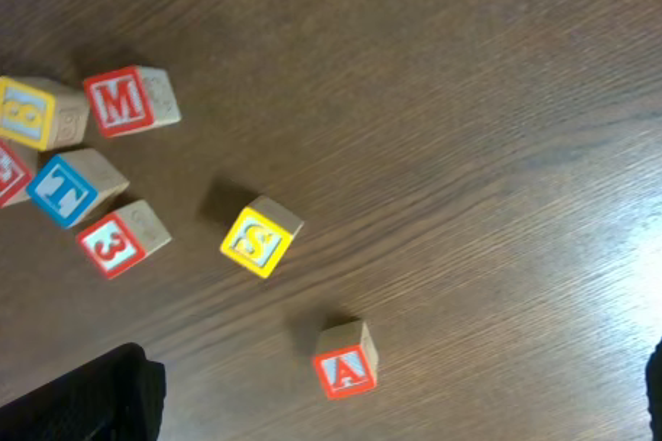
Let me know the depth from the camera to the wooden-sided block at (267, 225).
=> Estimated at 253 millimeters.
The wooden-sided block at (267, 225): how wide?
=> About 31 millimeters, judging by the image.
